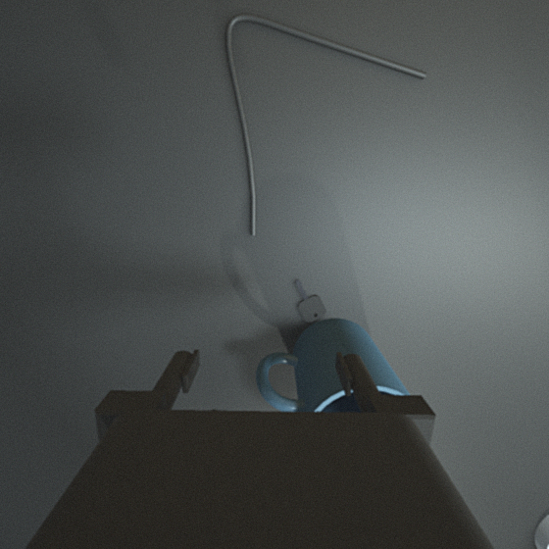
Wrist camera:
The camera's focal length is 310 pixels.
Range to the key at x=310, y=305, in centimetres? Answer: Maybe 30.0 centimetres.
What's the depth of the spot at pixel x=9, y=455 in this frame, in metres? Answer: Maybe 0.346 metres.
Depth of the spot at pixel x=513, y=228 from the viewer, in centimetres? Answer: 28.6 centimetres.
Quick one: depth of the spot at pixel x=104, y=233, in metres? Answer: The depth is 0.286 metres.
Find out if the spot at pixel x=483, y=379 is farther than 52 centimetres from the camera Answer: No.
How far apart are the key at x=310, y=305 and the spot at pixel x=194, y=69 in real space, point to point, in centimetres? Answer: Somewhere around 22.7 centimetres.
